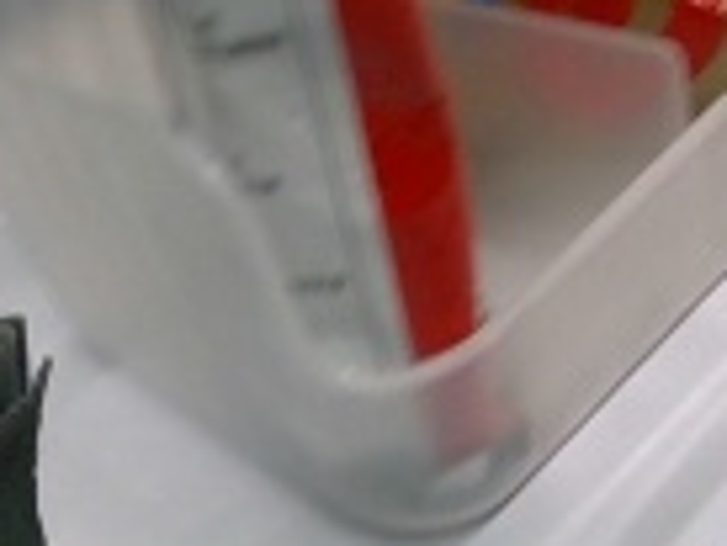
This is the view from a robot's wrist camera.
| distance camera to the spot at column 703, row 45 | 232mm. |
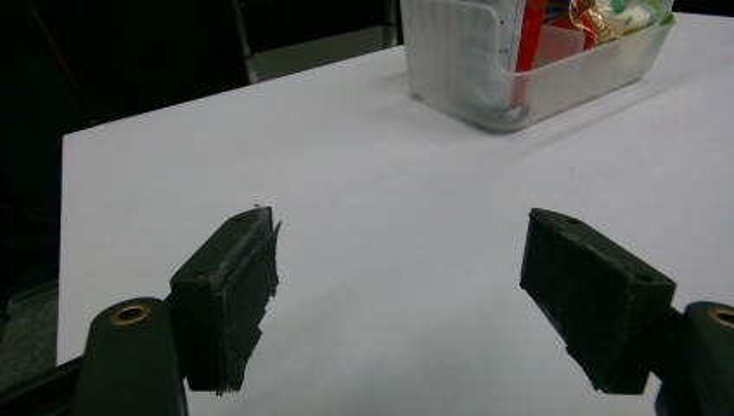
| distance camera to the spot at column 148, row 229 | 234mm. |
